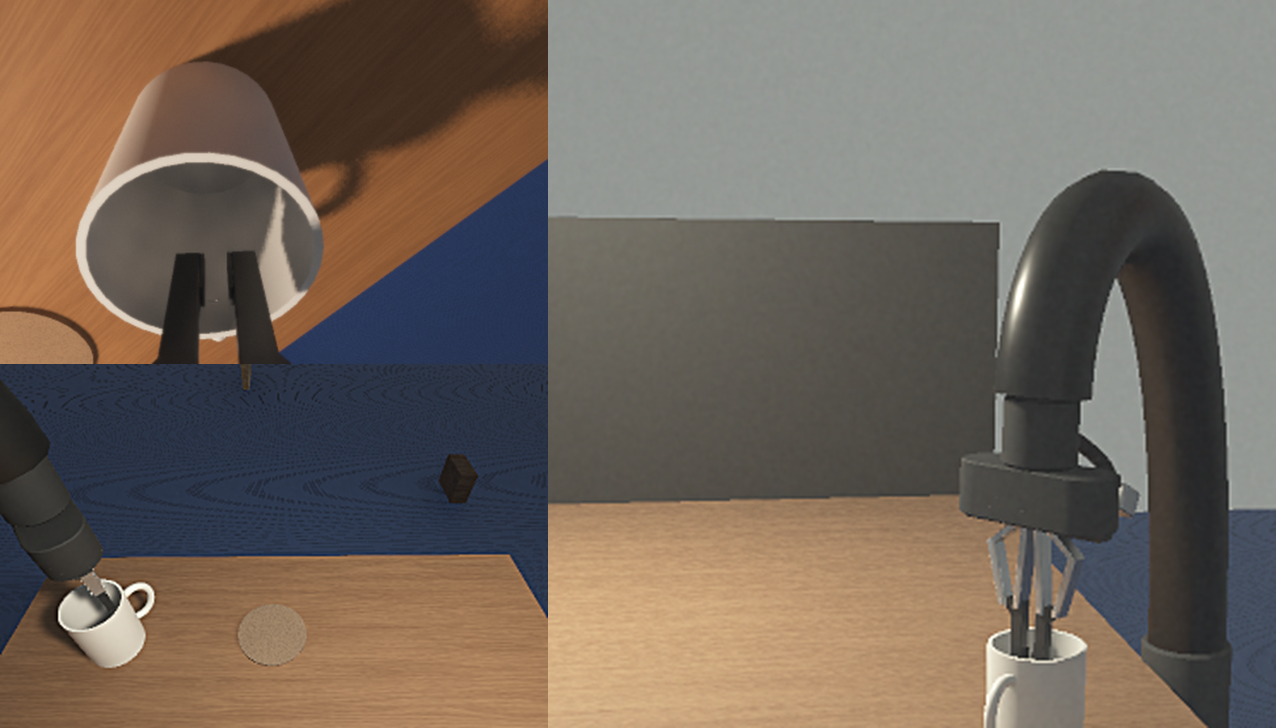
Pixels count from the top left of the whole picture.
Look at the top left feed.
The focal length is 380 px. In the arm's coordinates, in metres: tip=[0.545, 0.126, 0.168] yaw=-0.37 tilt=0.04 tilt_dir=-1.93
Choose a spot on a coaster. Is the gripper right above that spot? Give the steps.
Coaster: pixel (24, 351)
Going straight down, the gripper lands at: (212, 164)
Offset right in the image ≈ -0.147 m
Offset up in the image ≈ -0.159 m
Image right, in the arm's axes = (cos(yaw), sin(yaw)) = (cos(-0.37), sin(-0.37)) = (0.932, -0.362)
Image up, in the arm's axes = (-sin(yaw), cos(yaw)) = (0.362, 0.932)
Move = offset right × image right + offset up × image up = -0.147 × (0.932, -0.362) + (-0.159) × (0.362, 0.932) = (-0.195, -0.095) m
Target = tip + move = (0.545, 0.126) + (-0.195, -0.095) = (0.350, 0.031) m
Length of the move = √((-0.195)² + (-0.095)²) = 0.217 m
Lined up (within 0.02 m)? 0.217 ≥ 0.02, so no
